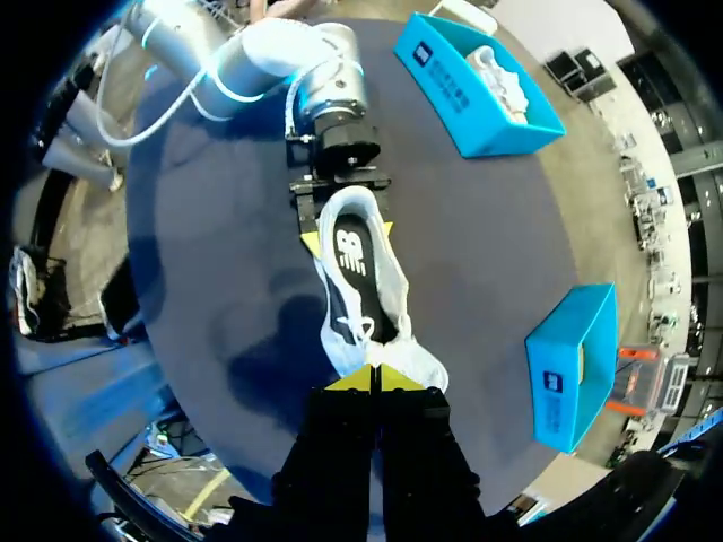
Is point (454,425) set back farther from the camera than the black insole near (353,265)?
Yes.
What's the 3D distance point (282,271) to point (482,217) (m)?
0.370 m.
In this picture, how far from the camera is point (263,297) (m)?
0.301 m.
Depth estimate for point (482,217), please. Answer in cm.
42.1 cm.
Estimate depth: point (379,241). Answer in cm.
27.7 cm.
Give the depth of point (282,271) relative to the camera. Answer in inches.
12.3 in.
